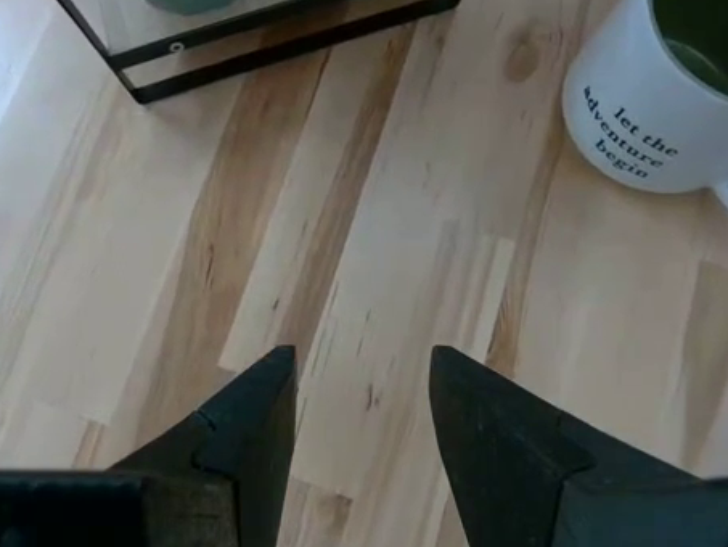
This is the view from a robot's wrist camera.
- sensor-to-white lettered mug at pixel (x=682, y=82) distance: 21.5 cm
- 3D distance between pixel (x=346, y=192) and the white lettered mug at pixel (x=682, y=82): 15.9 cm
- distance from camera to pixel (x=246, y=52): 29.8 cm
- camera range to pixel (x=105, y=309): 27.5 cm
